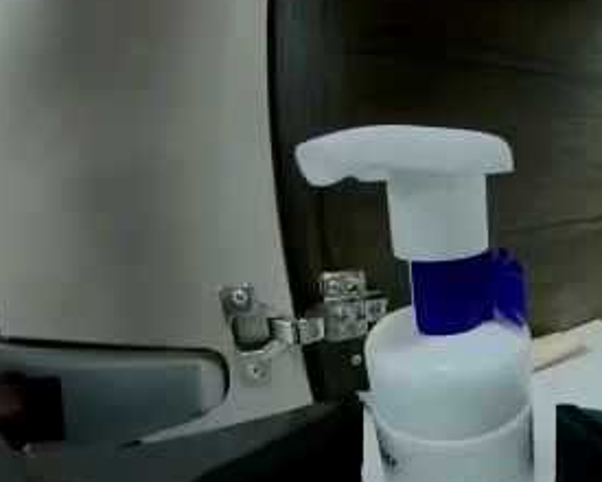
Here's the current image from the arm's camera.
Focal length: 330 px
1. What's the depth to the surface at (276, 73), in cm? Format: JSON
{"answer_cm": 21.4}
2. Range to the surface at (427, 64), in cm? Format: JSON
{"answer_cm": 21.2}
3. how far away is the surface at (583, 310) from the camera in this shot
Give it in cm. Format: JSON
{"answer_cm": 23.8}
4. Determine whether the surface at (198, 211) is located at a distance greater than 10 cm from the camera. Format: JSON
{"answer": true}
